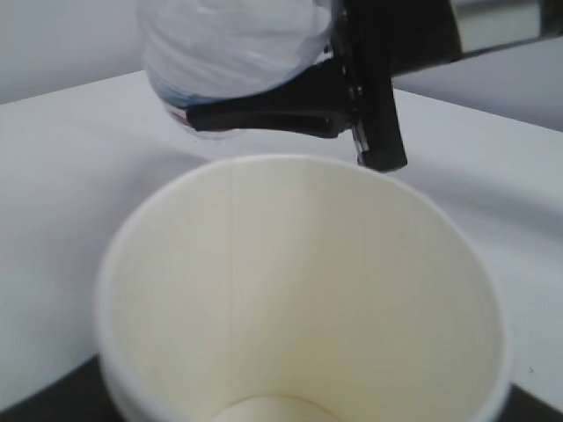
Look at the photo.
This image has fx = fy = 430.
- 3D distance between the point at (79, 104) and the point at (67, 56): 7.6 cm
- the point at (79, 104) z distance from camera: 40.0 cm
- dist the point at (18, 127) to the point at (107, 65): 17.8 cm
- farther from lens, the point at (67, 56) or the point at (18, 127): the point at (67, 56)
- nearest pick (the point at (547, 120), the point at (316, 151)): the point at (316, 151)
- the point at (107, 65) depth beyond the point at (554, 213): 15.8 cm
